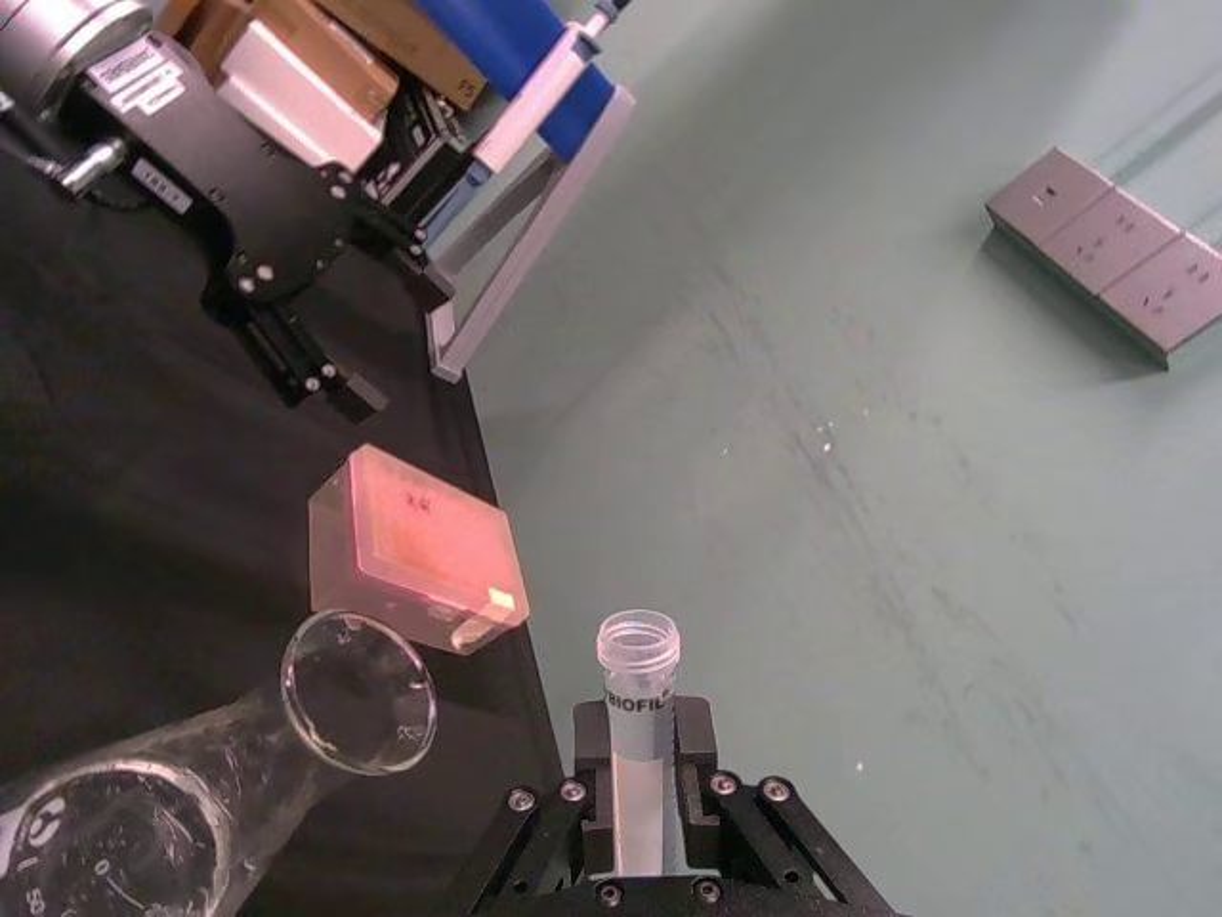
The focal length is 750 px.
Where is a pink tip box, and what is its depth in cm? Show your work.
Location: (409, 553)
Edges: (310, 518), (522, 583)
Size in pixels = √((522 - 310)² + (583 - 518)²) = 222 px
Real size ≈ 12.6 cm
Depth = focal length · real size / size in pixels = 750 · 12.6 / 222 = 42.6 cm
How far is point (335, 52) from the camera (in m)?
1.47
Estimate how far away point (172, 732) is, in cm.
21.3
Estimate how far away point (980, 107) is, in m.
0.88
